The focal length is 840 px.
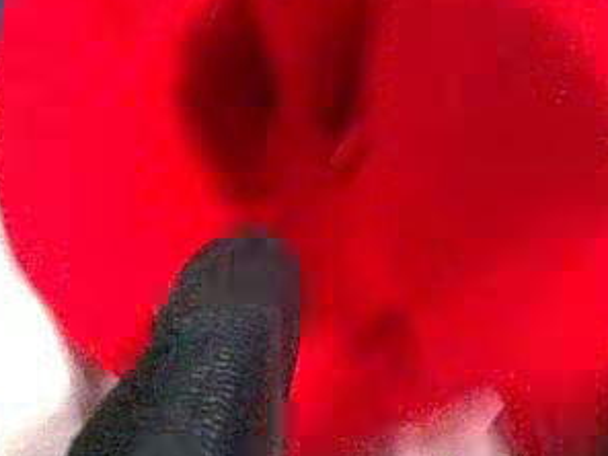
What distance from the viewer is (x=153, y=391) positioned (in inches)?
2.66

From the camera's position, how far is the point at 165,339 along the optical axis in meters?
0.073

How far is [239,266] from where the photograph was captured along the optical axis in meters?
0.085

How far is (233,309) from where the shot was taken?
0.251 feet

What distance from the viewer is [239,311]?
3.01 inches

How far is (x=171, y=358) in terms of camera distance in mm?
71

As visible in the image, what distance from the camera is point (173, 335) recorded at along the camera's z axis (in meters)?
0.074
